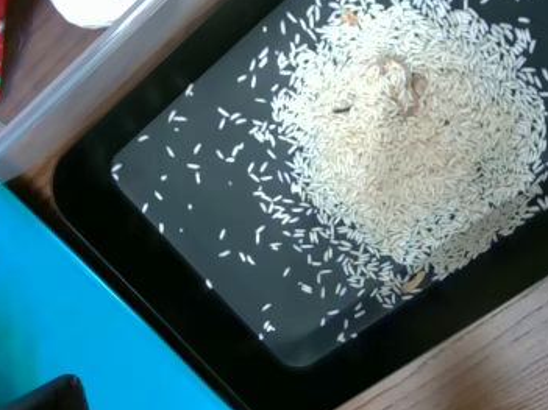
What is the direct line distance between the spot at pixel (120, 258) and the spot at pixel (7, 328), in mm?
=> 119 mm.
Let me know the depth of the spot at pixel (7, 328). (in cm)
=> 33.2 cm.
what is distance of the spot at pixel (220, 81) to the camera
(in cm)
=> 26.5 cm.
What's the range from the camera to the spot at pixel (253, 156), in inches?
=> 10.7 in.
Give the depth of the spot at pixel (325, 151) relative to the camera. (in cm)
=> 26.4 cm.
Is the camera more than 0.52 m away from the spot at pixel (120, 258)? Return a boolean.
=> False
